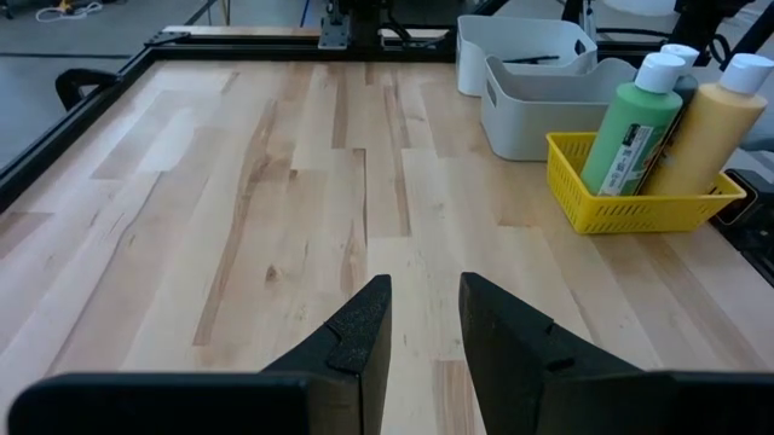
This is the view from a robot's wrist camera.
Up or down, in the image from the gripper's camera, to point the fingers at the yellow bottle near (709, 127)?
Needs to go up.

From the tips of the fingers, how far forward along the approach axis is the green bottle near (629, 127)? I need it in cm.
Around 22.6 cm forward.

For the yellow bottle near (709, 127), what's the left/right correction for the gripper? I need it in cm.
That's 25.3 cm right.

